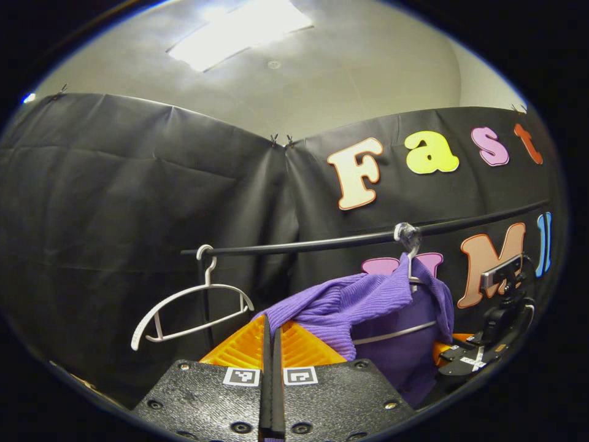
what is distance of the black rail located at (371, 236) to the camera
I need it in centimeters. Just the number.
27.1

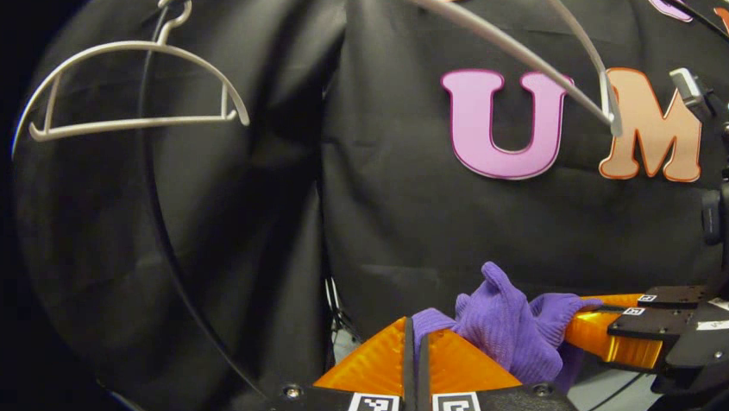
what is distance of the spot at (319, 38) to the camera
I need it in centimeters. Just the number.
61.0

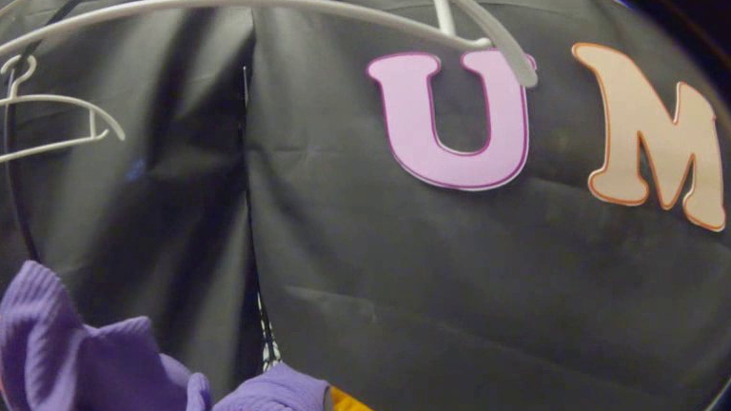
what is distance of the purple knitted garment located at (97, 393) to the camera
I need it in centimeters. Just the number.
6.6

